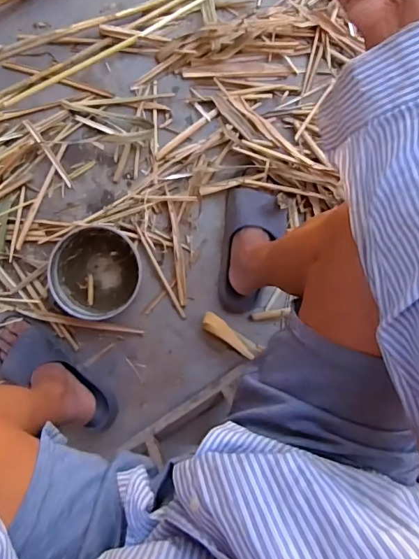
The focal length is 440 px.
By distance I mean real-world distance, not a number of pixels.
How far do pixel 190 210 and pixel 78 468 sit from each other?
49.0 centimetres

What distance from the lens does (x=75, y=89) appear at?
768 mm

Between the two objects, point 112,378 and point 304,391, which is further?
point 112,378

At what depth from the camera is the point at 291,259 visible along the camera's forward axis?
551mm

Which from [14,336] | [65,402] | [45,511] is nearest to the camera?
[45,511]

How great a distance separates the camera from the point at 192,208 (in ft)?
2.720

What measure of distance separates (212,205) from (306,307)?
39.8 centimetres

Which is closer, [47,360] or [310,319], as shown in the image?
[310,319]

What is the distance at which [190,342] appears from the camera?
86.2cm

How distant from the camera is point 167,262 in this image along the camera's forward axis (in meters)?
0.830

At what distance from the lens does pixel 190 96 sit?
808 millimetres

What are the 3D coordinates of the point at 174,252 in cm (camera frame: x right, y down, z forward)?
(-6.9, -5.7, 82.7)

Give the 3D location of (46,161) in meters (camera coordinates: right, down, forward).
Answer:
(-0.310, -0.227, 0.785)

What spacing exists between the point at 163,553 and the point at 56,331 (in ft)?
1.785

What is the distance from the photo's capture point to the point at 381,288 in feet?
1.212

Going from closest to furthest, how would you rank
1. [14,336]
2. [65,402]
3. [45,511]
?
[45,511] → [65,402] → [14,336]

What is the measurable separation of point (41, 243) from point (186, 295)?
0.293 meters

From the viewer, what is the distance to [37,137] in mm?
759

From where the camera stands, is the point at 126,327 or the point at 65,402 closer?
the point at 65,402

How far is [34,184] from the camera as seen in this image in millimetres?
790

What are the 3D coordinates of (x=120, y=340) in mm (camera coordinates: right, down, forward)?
(-172, 109, 841)

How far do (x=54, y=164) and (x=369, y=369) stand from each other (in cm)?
64.0

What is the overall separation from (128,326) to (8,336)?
0.218m
